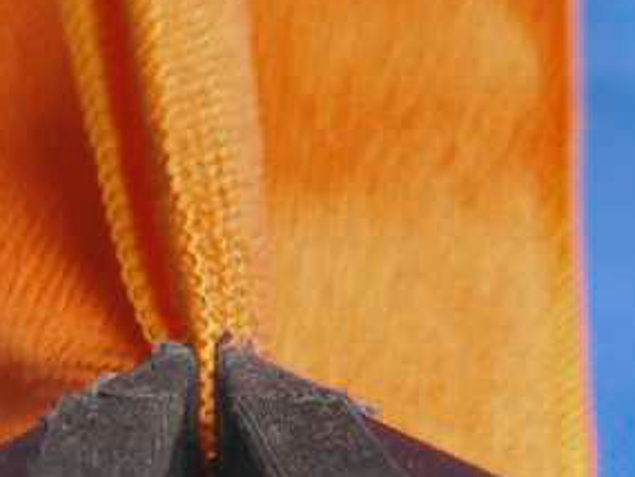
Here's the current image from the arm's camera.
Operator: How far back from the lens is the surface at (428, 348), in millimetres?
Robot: 236 mm
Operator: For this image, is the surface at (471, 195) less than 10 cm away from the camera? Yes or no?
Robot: no
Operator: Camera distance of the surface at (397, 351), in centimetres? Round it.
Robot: 24 cm
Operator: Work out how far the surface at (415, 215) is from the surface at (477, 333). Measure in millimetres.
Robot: 23 mm
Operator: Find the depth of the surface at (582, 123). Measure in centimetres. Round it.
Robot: 26 cm
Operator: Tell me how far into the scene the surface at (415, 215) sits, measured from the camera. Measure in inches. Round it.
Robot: 10 in
